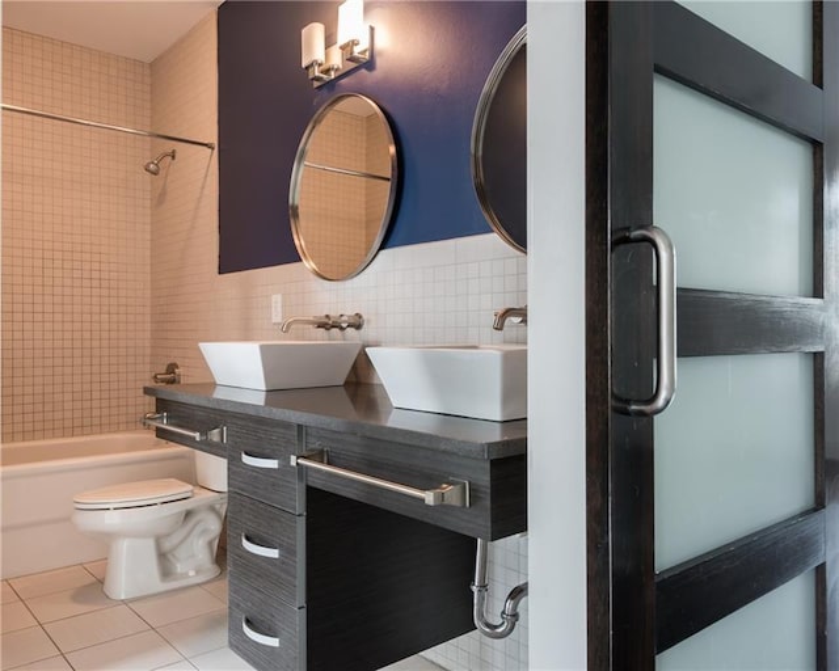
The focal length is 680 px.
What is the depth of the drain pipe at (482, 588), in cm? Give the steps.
Opposite edges: (487, 542), (475, 628)
Real span ≈ 20.8 cm
Span in the image = √((487 − 475)² + (628 − 542)²) = 87 px
Distance = focal length × real span / span in the image = 680 × 20.8 / 87 = 162.6 cm
